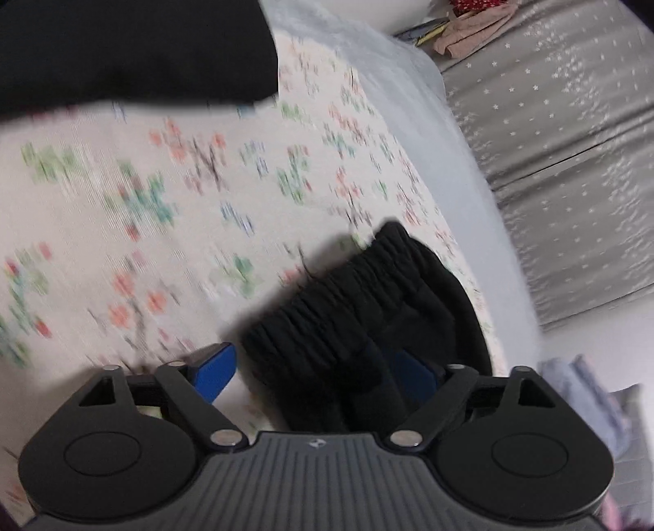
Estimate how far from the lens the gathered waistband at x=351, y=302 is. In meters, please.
0.170 m
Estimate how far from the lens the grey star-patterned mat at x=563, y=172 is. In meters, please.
1.411 m
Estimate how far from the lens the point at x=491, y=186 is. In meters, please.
1.752 m
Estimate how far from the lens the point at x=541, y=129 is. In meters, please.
1.393 m
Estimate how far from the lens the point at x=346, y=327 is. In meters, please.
0.160 m
